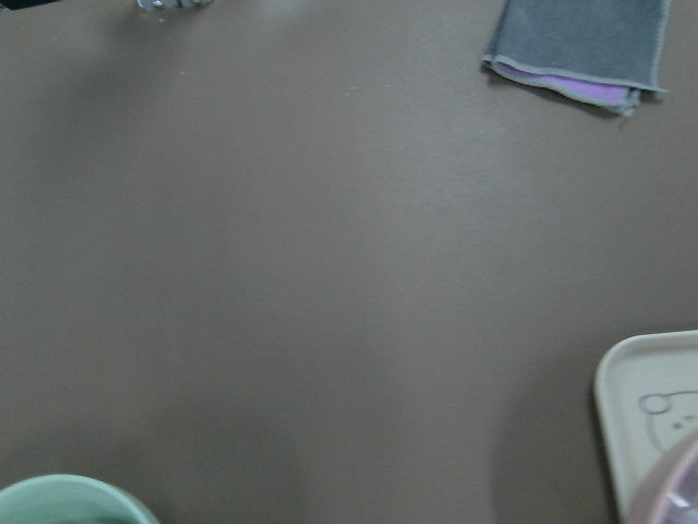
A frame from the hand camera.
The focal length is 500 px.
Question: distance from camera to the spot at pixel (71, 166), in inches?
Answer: 16 in

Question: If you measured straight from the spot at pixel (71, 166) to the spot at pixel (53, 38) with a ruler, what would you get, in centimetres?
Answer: 14 cm

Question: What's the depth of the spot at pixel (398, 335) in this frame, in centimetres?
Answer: 34 cm

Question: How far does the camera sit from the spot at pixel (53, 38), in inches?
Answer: 17 in

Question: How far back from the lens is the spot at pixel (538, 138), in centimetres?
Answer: 38 cm

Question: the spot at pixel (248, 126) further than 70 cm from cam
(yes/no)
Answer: no

